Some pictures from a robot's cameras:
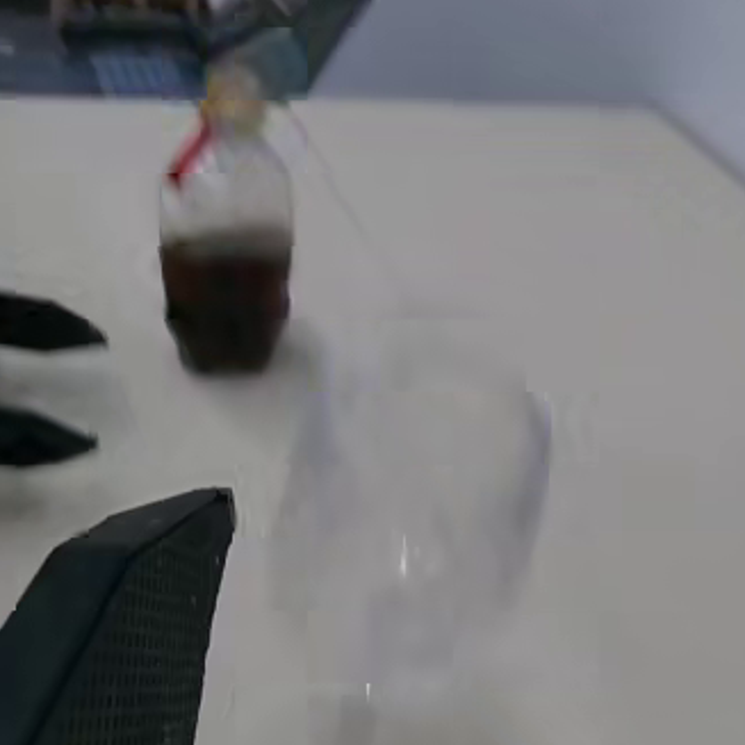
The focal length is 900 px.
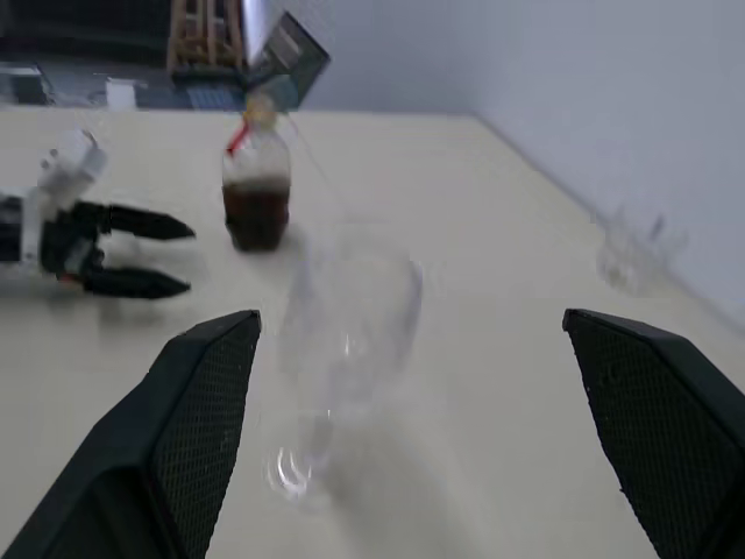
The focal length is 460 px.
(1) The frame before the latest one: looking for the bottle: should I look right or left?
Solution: Left
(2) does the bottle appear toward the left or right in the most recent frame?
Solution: Left
